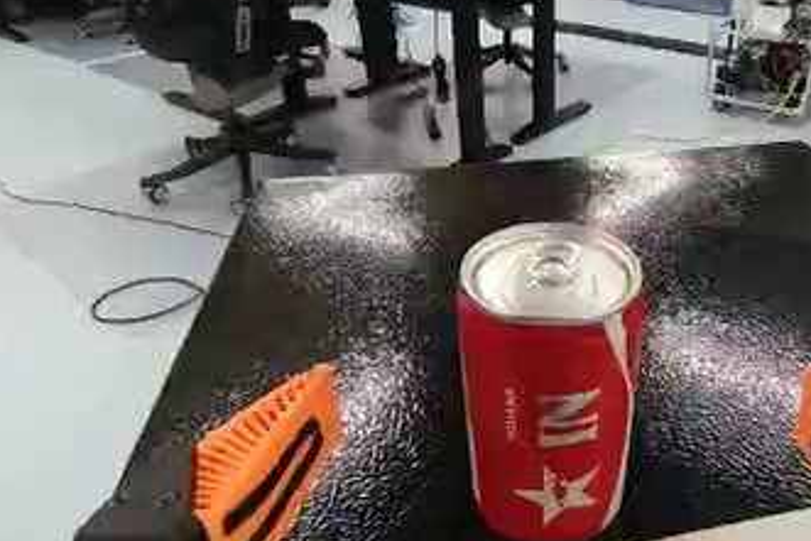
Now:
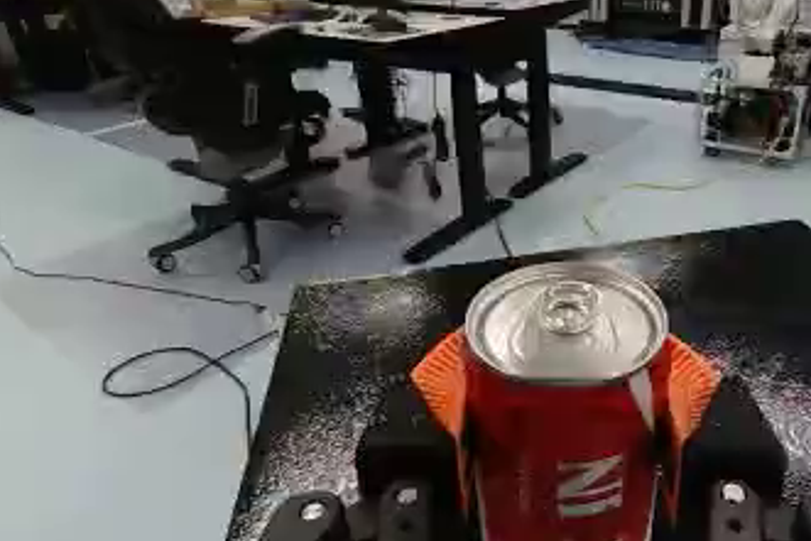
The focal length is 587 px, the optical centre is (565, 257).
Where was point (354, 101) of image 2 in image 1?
[354, 40]
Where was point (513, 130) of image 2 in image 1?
[517, 77]
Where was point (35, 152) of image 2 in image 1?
[29, 81]
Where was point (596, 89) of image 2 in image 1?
[604, 39]
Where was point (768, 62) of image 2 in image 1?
[783, 13]
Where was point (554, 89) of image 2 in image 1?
[562, 36]
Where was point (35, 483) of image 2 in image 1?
[23, 403]
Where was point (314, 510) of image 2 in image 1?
moved
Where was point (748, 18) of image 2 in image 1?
out of view
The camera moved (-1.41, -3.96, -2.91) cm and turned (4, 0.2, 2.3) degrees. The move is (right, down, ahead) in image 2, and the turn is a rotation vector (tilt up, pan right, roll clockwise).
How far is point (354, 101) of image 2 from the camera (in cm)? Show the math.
Match in image 1: (354, 40)
Lens distortion: small
With the camera's turn undone = (354, 40) rotated by (-4, -0.2, -2.3) degrees = (349, 94)
Disparity in y = 94 - 101 = -7 px, too small to triangulate
Depth by eye: about 401.4 cm
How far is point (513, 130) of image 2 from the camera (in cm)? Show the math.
Match in image 1: (517, 77)
Lens distortion: small
With the camera's turn undone = (517, 77) rotated by (-4, -0.2, -2.3) degrees = (510, 123)
Disparity in y = 123 - 130 = -7 px, too small to triangulate
Depth by eye: about 341.5 cm
